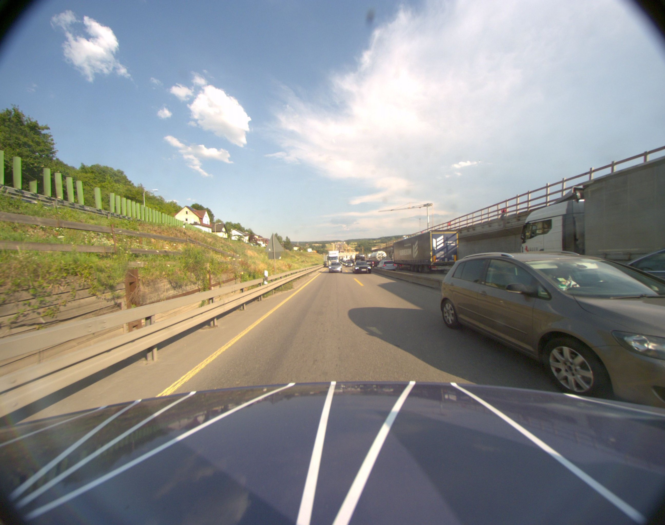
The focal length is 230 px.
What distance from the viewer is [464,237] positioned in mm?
27672

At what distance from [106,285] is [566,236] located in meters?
14.2

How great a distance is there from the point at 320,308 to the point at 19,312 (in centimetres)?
644

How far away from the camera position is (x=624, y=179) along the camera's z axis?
696cm

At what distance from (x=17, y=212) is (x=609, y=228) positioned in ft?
65.9

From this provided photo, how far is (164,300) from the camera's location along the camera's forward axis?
6673 millimetres

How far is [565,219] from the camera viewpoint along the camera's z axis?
887 cm

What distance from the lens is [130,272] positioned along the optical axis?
594 cm

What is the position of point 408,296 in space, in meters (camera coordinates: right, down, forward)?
(3.25, 1.37, 10.22)

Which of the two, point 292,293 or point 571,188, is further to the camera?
point 571,188

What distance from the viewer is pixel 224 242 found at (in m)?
29.6

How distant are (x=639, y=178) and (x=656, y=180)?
39 centimetres

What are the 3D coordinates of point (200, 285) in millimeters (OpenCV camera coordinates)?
(-4764, 741, 8346)

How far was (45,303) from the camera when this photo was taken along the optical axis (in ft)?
12.6

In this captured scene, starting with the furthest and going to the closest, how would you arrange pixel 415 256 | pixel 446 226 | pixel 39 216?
pixel 446 226 > pixel 415 256 > pixel 39 216

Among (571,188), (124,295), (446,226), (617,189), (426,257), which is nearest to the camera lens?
(124,295)

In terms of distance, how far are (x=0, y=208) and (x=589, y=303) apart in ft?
49.4

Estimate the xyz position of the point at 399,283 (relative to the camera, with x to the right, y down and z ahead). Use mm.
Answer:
(4456, 1232, 15922)

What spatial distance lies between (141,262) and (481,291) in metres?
9.02

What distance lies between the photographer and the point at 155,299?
246 inches

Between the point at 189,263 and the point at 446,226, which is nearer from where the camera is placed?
the point at 189,263

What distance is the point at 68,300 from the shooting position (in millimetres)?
4154

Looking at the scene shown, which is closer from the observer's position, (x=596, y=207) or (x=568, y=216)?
(x=596, y=207)
